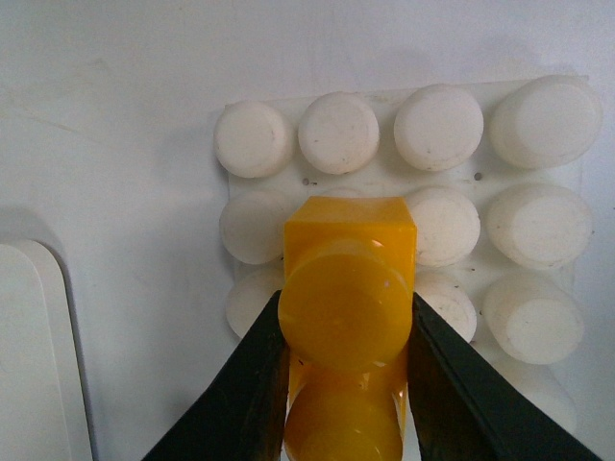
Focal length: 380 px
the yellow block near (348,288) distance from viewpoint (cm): 7.5
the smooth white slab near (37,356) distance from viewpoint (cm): 18.1
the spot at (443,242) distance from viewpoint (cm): 11.9
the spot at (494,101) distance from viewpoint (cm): 12.2
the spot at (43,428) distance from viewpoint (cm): 18.7
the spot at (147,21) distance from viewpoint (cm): 15.6
